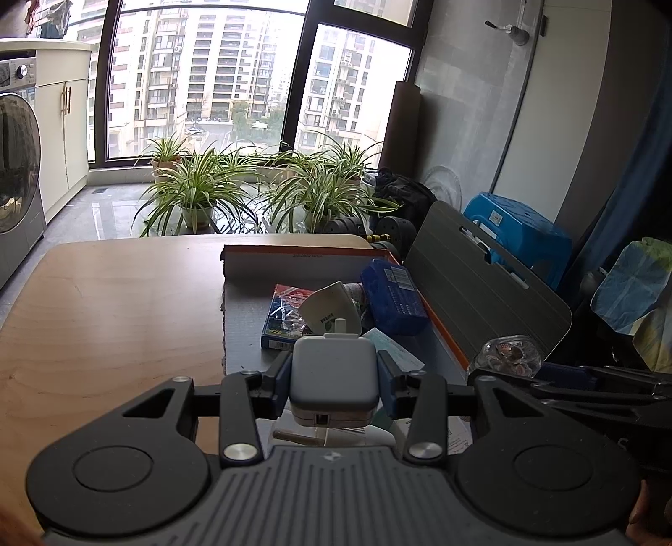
distance camera to the point at (86, 197)	1342 millimetres
cardboard tray position in the image	(303, 254)
line length the white square power adapter near (333, 377) to the point at (459, 308)	799 millimetres
pixel of the wooden worktop	(109, 311)
Euclidean the point at (109, 270)–the point at (232, 182)	1049 millimetres
